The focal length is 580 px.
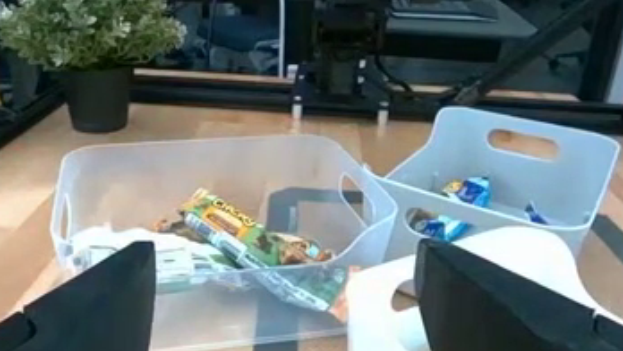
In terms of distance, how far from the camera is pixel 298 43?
1.009 m

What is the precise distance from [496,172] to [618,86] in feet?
1.346

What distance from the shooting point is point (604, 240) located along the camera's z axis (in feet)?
1.682

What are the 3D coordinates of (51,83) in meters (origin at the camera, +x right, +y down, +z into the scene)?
(-0.337, -0.119, 0.707)

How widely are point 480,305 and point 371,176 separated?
0.997ft

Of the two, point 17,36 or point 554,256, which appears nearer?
point 554,256

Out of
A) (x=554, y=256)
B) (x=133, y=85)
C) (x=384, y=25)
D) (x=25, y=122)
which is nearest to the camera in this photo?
(x=554, y=256)

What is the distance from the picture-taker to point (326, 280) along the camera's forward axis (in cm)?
34.3

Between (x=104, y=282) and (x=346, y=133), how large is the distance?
640 mm

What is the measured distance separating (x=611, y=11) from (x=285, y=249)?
2.090ft

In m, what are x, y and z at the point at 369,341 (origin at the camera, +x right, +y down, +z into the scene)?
(0.024, 0.071, 0.254)

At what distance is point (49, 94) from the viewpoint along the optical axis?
691 mm

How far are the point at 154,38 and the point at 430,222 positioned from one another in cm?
38.1

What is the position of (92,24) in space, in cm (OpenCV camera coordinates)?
(-22.1, -15.3, 55.6)

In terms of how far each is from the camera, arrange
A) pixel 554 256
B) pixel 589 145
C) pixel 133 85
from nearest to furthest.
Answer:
pixel 554 256
pixel 589 145
pixel 133 85

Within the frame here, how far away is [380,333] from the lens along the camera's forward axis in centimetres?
24.9

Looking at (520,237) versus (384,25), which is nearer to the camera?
(520,237)

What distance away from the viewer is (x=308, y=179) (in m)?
0.564

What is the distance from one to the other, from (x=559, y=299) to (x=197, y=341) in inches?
11.37

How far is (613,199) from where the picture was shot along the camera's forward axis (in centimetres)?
59.2

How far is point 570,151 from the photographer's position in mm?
508

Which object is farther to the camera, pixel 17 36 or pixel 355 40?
pixel 355 40

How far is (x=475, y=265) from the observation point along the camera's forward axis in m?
0.094
